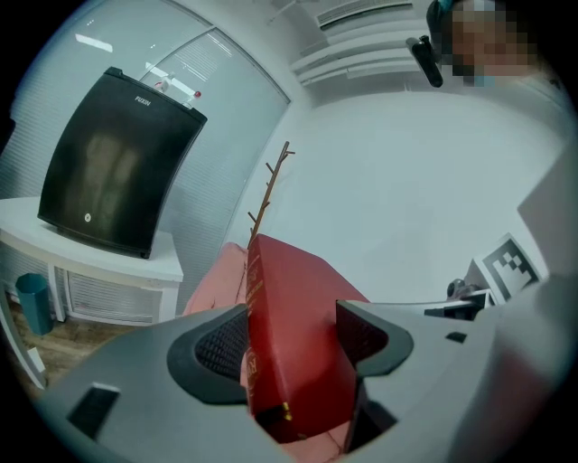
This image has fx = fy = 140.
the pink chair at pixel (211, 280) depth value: 45 centimetres.
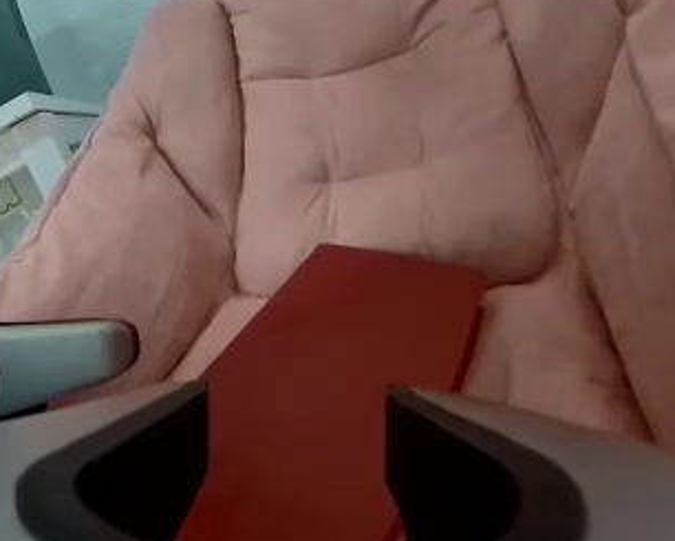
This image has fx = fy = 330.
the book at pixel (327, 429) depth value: 19 centimetres.
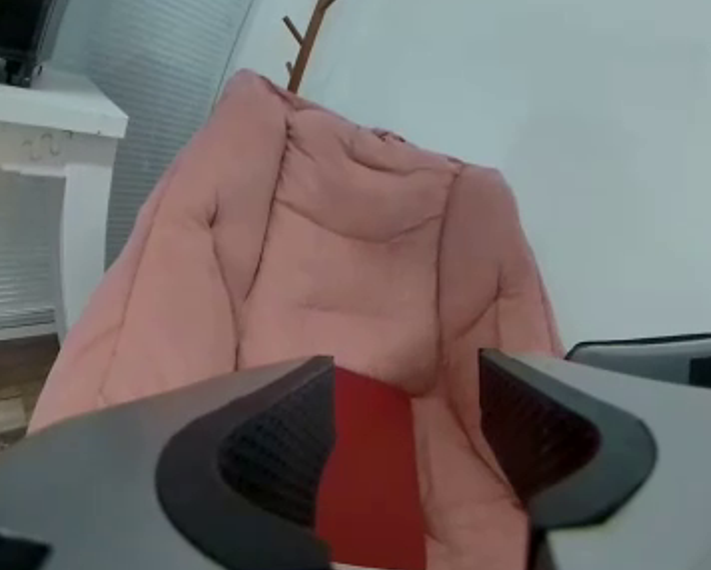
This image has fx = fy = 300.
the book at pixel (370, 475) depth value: 35 centimetres.
